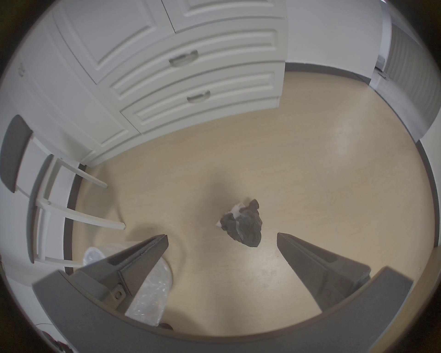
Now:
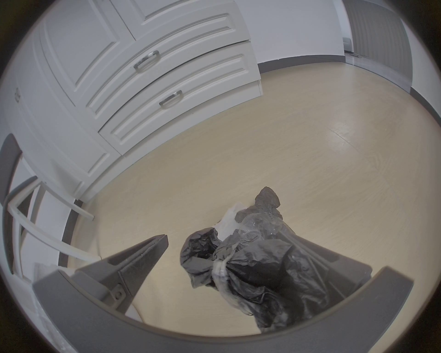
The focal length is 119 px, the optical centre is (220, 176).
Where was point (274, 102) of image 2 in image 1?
[285, 121]
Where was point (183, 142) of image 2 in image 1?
[203, 137]
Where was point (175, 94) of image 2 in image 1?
[203, 94]
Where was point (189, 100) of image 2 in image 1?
[214, 100]
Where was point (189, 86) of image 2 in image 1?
[218, 89]
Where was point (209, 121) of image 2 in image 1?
[227, 121]
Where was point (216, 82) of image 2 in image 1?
[243, 90]
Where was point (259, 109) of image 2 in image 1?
[271, 125]
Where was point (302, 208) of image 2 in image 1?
[274, 213]
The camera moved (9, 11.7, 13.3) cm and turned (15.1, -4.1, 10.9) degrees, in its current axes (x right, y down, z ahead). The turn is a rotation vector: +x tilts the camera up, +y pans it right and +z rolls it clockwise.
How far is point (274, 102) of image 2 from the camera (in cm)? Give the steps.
Same point in image 1: (285, 121)
Lens distortion: too large to triangulate
Depth by eye ≈ 42.0 cm
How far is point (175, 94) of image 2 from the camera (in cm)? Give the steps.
Same point in image 1: (203, 94)
Lens distortion: too large to triangulate
Depth by eye ≈ 40.9 cm
